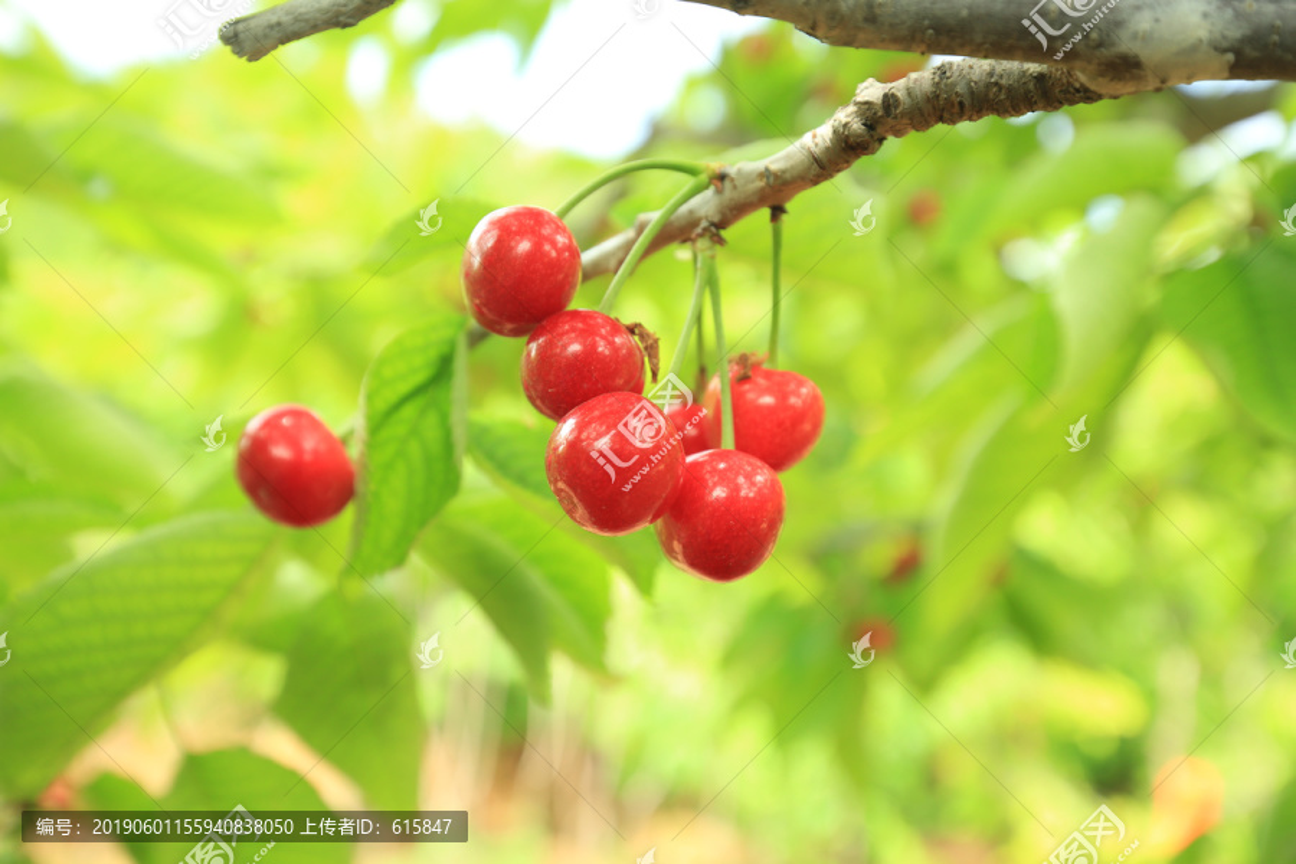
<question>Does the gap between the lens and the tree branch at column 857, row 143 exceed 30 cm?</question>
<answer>no</answer>
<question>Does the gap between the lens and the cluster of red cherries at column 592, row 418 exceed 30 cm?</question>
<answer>no</answer>
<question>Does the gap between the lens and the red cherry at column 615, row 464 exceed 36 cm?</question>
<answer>no</answer>
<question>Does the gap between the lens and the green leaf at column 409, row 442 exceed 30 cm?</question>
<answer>no</answer>
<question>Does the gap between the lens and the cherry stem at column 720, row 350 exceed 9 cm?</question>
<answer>yes</answer>
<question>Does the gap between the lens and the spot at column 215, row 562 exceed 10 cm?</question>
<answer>yes</answer>
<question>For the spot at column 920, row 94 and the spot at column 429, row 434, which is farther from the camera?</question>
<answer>the spot at column 429, row 434</answer>
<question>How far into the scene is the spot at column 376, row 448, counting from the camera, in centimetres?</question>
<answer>about 18.4 cm</answer>
